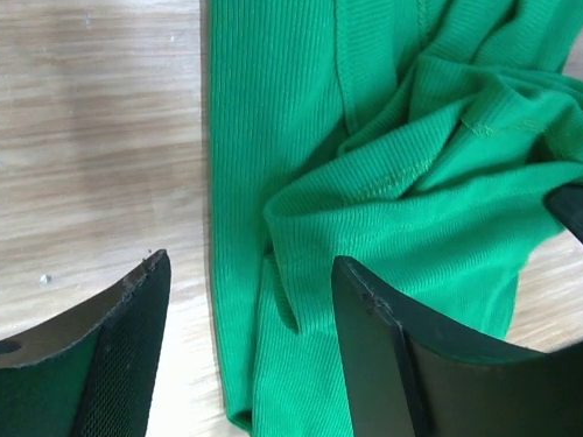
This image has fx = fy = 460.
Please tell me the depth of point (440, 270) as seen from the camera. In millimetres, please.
The depth is 181 millimetres.
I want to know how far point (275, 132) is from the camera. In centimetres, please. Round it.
15 centimetres, roughly.
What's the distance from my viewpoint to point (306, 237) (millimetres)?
The camera is 155 millimetres from point (306, 237).
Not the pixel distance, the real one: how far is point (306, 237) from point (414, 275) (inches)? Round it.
It comes to 2 inches.
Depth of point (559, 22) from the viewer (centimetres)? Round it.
Around 19 centimetres.
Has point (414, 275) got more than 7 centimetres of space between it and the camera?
Yes.
